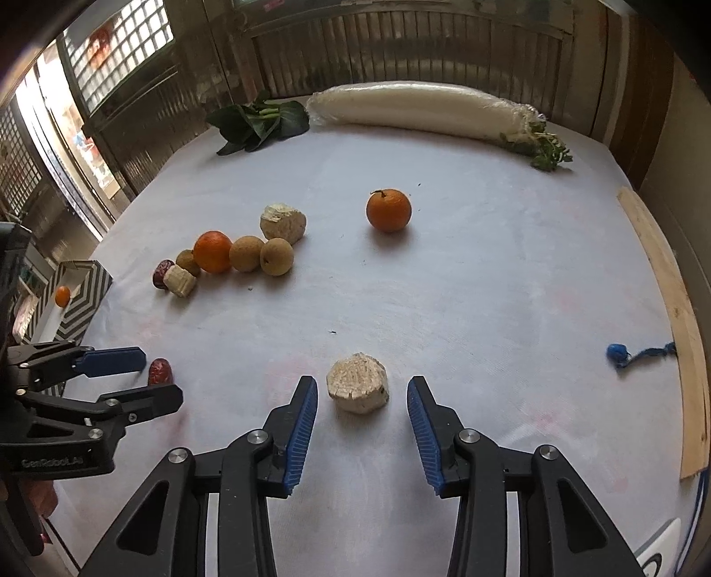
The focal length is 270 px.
Prompt: I'd like to know the width of the pale slice near x=356, y=381.
Response: 1.1in

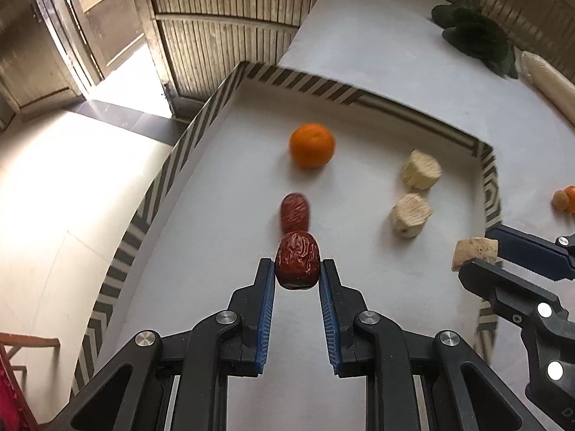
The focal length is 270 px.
Prompt: I'd like to know the width of the red date near x=297, y=263.
Response: 0.8in

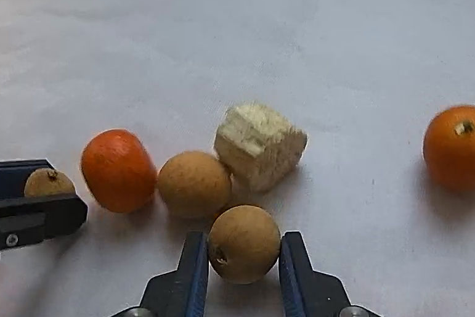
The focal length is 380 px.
Prompt: I'd like to know the width of the pale cut chunk near x=258, y=142.
Response: 1.3in

